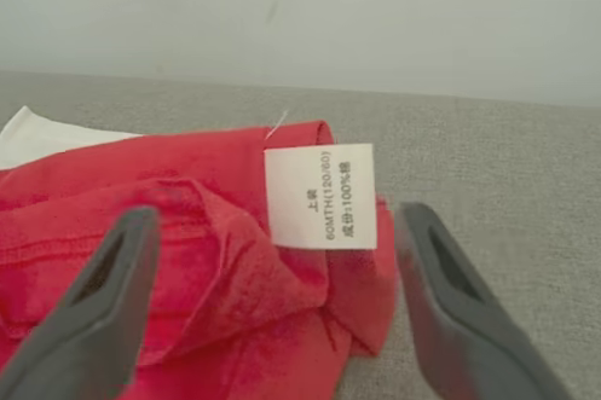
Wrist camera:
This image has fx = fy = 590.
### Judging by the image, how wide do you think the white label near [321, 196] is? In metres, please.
0.031 metres

